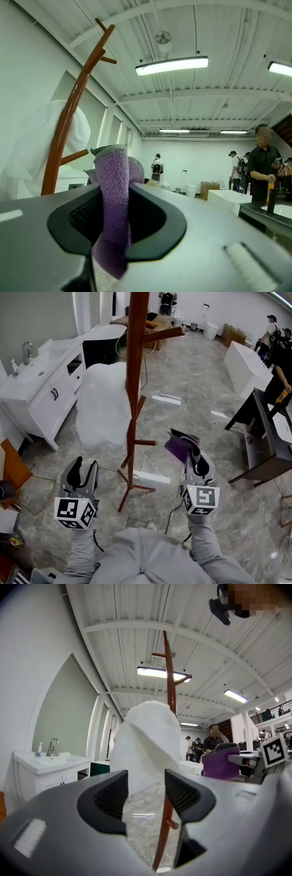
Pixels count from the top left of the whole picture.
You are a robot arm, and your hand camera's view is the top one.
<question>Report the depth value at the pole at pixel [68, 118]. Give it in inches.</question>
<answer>8.1</answer>
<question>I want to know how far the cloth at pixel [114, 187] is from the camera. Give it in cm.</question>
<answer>7.5</answer>
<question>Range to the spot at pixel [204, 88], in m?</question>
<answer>2.148</answer>
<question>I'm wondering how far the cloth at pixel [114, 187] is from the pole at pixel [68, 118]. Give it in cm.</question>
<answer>23.3</answer>
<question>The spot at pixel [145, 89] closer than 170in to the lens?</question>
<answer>yes</answer>
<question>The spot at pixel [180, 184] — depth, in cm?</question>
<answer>440.6</answer>
